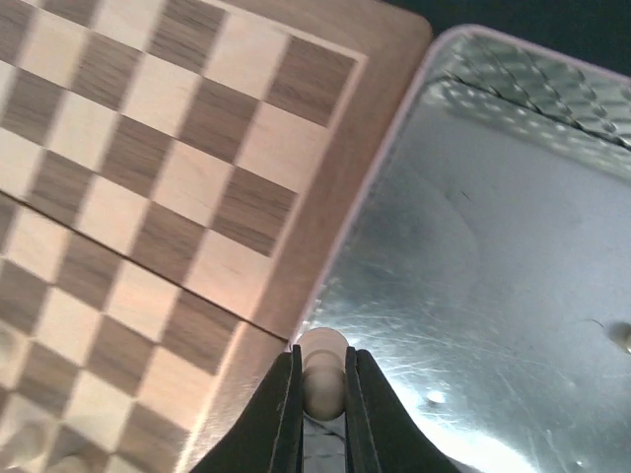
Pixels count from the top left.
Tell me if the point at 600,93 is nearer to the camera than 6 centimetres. nope
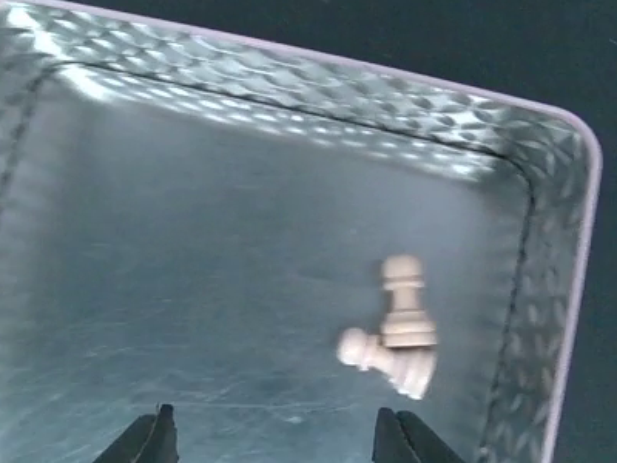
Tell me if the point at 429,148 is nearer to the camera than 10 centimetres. nope
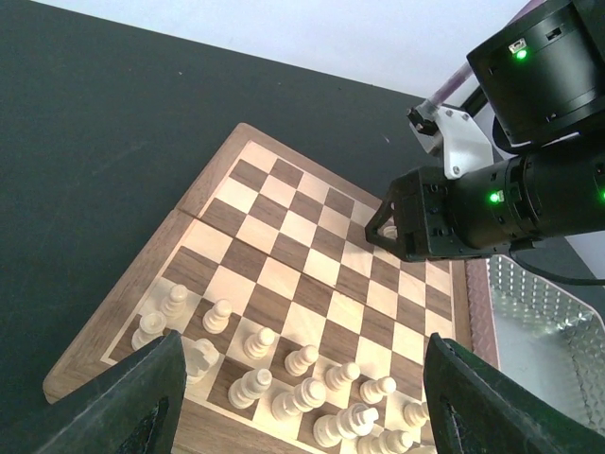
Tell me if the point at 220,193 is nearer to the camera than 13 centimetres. nope
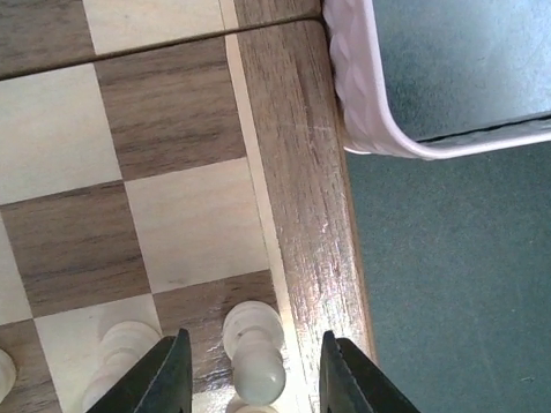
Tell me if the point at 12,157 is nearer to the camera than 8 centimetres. nope
